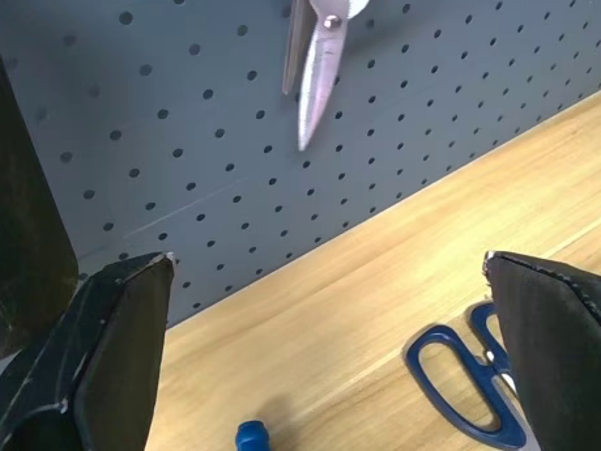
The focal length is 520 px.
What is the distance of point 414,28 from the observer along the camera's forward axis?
28.9 centimetres

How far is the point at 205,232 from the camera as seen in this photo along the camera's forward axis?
31.2cm

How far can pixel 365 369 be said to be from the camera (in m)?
0.31

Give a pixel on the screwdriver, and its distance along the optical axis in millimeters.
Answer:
(252,445), 281 millimeters

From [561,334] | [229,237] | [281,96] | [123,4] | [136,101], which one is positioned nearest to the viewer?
[561,334]

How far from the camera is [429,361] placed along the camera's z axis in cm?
31.1

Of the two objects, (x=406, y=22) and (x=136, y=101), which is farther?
(x=406, y=22)

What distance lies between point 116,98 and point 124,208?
0.06 meters

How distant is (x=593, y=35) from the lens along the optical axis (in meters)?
0.39

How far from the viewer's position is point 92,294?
7.6 centimetres

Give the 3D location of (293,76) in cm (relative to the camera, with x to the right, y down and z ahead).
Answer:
(-0.4, -7.6, 26.4)

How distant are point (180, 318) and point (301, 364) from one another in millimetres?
90

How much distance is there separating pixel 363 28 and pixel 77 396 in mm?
249

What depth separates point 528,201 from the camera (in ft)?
1.24

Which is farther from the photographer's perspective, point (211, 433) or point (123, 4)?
point (211, 433)

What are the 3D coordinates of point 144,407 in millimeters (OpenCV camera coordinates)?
(-25, 29, 82)

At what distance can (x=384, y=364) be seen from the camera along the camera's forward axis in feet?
1.03

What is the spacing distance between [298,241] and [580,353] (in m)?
0.29
